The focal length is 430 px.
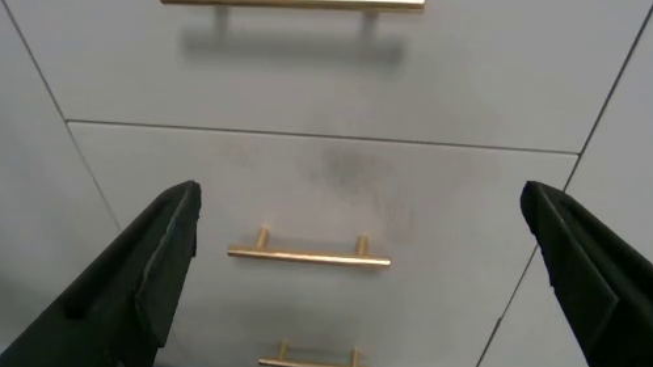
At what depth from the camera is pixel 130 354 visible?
8.2cm

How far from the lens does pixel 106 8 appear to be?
0.275 metres

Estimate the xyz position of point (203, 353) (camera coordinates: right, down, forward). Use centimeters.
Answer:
(-19.6, 27.2, 67.8)

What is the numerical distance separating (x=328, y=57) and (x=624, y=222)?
11.89 inches

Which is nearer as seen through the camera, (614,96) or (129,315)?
(129,315)

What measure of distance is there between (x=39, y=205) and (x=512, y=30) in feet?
1.457

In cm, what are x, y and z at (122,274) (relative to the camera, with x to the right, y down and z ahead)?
(-4.1, 1.9, 8.7)

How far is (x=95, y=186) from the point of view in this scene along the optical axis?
0.396 meters

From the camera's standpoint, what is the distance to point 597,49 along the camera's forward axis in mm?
269

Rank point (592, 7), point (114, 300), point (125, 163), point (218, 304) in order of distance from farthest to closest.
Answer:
point (218, 304) > point (125, 163) > point (592, 7) > point (114, 300)

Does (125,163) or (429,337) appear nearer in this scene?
(125,163)

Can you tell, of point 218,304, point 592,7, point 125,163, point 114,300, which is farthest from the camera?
point 218,304

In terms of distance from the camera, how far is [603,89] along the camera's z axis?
289 millimetres

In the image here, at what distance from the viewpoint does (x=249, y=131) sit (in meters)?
0.336

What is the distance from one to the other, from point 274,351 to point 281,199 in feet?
1.117

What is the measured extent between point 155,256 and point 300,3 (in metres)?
0.185

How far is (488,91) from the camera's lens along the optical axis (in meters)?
0.296

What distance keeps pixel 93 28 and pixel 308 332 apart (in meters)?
0.435

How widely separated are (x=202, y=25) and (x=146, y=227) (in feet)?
0.697

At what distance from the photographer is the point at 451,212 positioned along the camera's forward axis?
0.383 m

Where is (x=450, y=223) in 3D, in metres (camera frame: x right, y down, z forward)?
(0.114, 0.037, 0.393)

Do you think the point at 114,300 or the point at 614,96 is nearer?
the point at 114,300

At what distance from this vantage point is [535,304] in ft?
1.574
